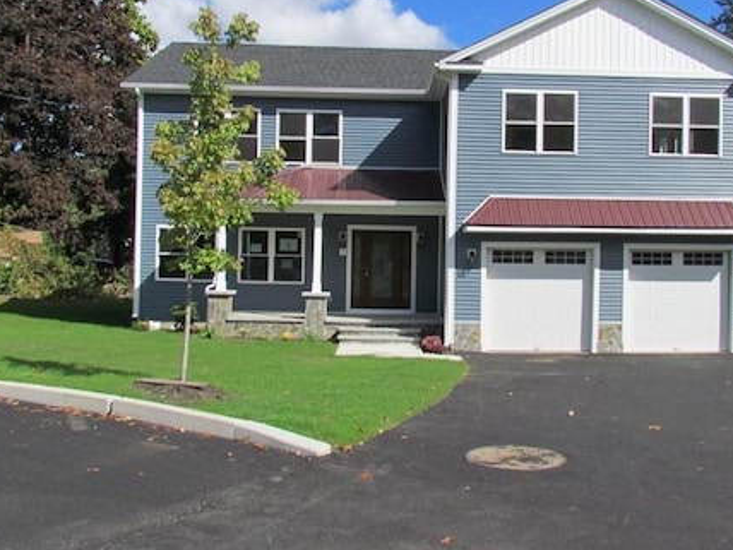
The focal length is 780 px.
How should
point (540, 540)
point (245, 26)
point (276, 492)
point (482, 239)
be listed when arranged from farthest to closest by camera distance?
point (482, 239) > point (245, 26) > point (276, 492) > point (540, 540)

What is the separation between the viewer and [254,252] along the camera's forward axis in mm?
19665

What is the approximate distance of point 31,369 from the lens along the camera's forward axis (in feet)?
37.6

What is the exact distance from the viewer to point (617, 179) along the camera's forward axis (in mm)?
16490

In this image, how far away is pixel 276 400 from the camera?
9180 millimetres

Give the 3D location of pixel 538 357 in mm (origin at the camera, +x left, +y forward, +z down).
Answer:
(-3434, 15383, 1635)

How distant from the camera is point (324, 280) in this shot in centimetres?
1940

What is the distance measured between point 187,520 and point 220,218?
17.1 feet

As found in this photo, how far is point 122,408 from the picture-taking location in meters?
8.63

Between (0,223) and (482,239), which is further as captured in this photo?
(0,223)

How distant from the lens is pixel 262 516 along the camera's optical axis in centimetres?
543

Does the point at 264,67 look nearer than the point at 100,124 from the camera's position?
Yes

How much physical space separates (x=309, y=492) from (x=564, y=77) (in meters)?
12.8

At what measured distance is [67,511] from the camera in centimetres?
552

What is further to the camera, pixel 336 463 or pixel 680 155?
pixel 680 155

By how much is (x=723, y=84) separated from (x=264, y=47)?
483 inches

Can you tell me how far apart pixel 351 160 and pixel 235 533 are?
596 inches

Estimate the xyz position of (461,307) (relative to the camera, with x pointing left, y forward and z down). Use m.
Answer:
(-2.01, 16.31, 0.68)

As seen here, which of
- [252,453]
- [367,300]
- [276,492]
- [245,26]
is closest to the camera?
[276,492]

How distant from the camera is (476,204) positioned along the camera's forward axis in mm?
16454

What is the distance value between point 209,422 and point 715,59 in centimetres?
1384

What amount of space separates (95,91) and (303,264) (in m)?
14.0

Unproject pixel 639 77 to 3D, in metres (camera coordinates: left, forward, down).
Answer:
(-5.88, 16.32, -4.24)
